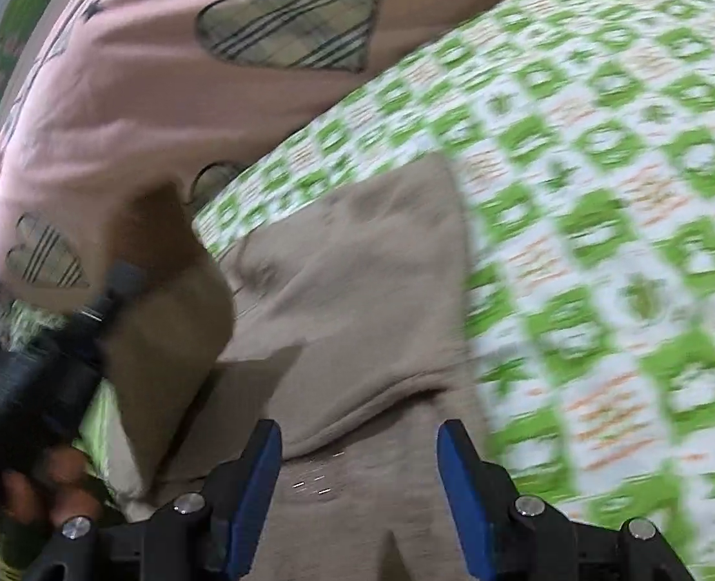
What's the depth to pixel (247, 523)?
7.4 cm, roughly.
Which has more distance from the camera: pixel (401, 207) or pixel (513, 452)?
Probably pixel (401, 207).
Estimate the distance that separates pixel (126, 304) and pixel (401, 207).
I get 19.2 cm.
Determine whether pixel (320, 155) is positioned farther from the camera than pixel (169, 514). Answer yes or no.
Yes.
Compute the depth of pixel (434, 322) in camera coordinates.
That's 21.7 cm.
